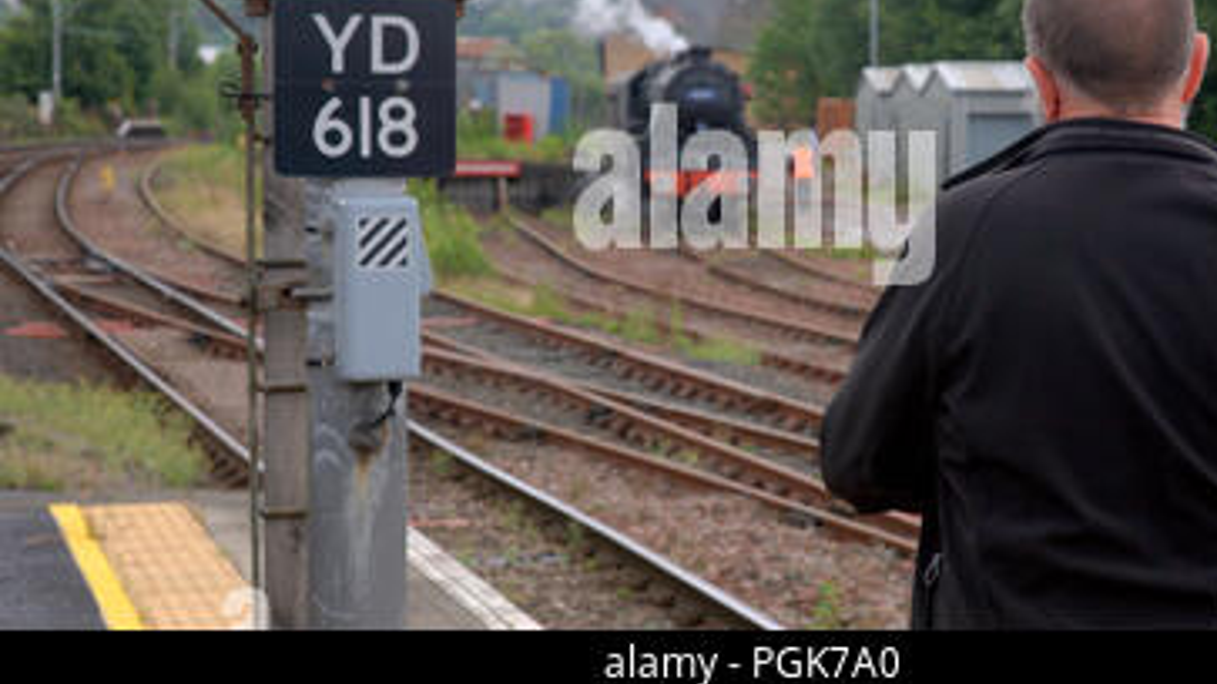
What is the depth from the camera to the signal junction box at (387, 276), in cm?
356.6
